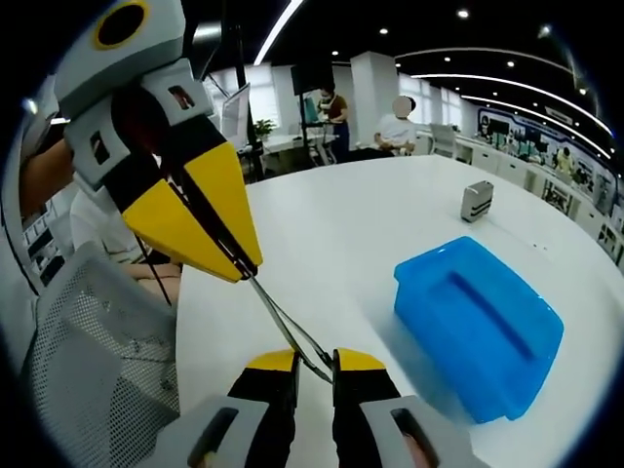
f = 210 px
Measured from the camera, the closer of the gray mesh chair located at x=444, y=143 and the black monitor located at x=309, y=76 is the black monitor.
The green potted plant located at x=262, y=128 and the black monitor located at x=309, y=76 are 143.7 cm apart.
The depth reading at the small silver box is 28.2 cm.
